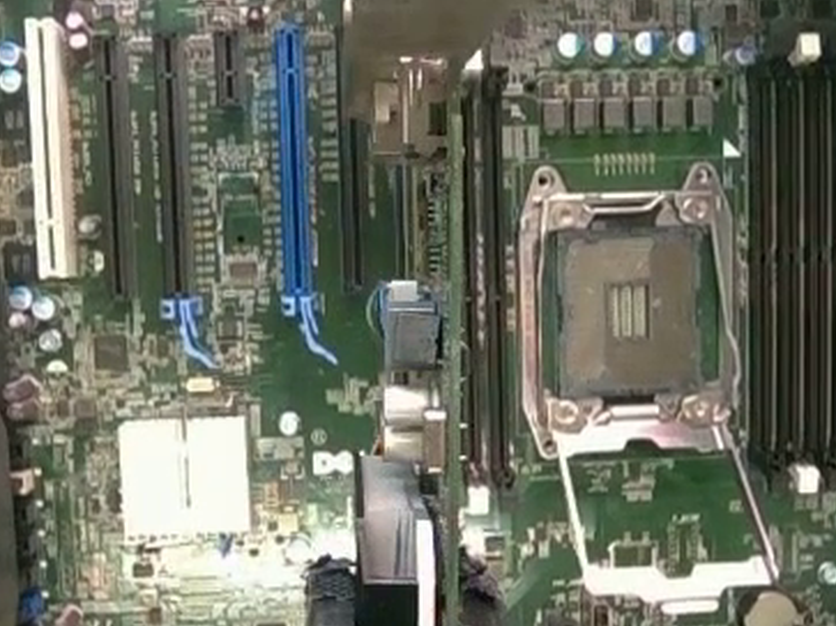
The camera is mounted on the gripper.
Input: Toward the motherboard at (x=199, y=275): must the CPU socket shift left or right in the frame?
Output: Left.
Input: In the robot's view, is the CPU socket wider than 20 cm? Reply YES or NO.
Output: NO.
